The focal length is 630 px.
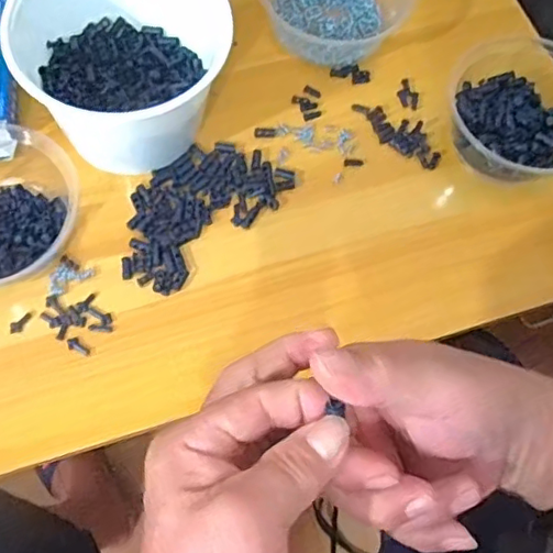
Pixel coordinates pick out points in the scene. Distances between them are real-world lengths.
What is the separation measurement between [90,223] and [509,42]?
422 mm

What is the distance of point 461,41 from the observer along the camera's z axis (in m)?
0.615

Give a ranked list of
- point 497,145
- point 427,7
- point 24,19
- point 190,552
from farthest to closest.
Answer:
point 427,7, point 497,145, point 24,19, point 190,552

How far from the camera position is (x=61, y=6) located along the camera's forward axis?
1.626ft

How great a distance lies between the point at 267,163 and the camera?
1.801 feet

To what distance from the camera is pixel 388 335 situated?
1.658 ft

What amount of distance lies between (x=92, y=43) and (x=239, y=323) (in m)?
0.272

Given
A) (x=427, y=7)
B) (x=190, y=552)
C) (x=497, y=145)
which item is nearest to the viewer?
(x=190, y=552)

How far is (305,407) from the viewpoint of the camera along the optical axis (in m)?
0.258

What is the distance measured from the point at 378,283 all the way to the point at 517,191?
15.2cm

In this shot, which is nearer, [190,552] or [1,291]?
[190,552]

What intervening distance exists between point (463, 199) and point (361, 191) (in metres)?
0.091

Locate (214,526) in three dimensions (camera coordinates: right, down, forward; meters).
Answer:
(-0.022, 0.088, 0.220)

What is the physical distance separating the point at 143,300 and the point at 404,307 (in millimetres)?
211

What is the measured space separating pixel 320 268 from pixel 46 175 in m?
0.245

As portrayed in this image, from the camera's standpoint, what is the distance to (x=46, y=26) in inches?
19.56

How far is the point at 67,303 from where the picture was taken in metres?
0.489

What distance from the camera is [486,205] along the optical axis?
56.2 cm

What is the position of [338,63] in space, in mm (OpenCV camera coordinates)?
(56, -197, 591)

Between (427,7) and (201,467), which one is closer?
(201,467)

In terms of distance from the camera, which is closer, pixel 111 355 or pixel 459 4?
pixel 111 355

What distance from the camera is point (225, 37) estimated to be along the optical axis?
464 mm

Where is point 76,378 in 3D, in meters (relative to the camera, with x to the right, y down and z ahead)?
(-0.155, 0.079, 0.475)
